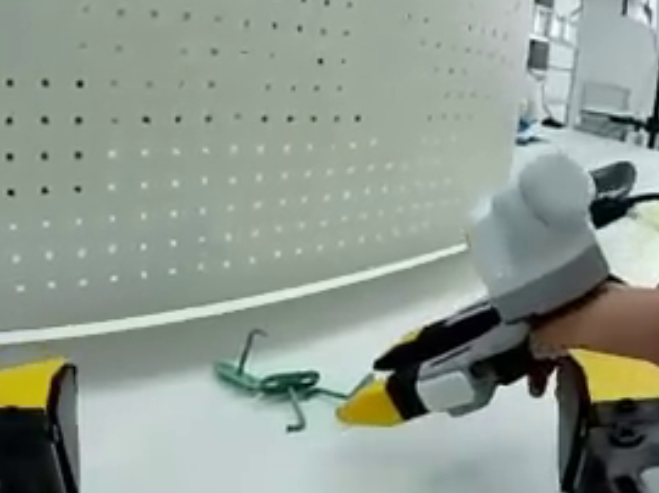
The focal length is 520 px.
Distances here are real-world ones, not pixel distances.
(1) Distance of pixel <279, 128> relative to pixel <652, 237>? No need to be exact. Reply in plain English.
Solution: Just about 71 cm.
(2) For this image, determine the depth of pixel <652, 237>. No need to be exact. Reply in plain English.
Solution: About 78 cm.
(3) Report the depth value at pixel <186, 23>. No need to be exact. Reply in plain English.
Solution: I'd say 34 cm.
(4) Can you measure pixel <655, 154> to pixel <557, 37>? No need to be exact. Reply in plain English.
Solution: Around 317 cm, point to point.
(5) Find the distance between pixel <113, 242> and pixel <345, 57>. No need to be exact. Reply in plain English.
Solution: My estimate is 26 cm.
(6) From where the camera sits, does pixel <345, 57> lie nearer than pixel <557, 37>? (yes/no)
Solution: yes
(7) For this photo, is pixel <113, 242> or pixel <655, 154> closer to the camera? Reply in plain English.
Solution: pixel <113, 242>
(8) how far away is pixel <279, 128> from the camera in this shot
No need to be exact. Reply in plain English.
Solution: Roughly 43 cm.
